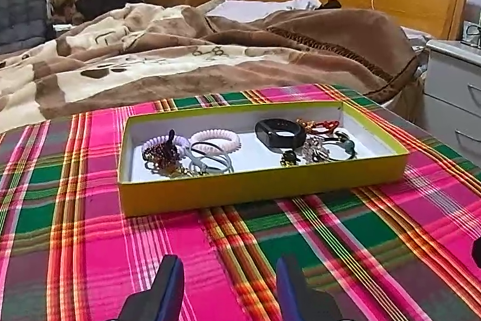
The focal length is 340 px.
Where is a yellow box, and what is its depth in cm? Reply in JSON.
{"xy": [379, 161], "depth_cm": 30.6}
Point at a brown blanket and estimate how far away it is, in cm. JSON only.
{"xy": [136, 54], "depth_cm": 107.1}
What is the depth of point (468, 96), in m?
0.783
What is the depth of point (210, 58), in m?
1.008
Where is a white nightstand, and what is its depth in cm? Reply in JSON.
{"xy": [480, 107], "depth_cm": 75.8}
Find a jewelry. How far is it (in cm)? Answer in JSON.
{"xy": [229, 139], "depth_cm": 39.6}
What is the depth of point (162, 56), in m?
1.051
